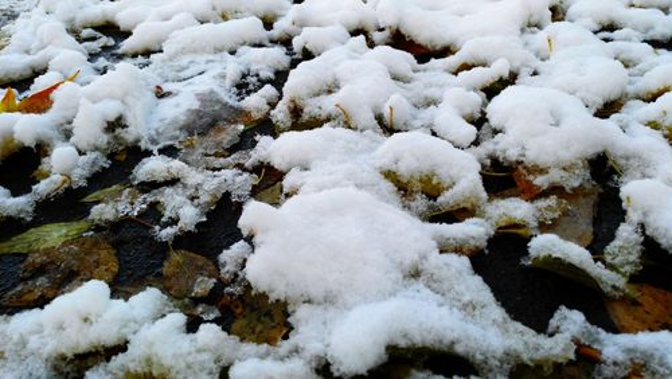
### Length of the straight line joining the brown leaf near (257, 317) and the fallen leaf near (565, 270)?
217 mm

### Compute the depth of the fallen leaf near (565, 270) in camera coordinates.
476 mm

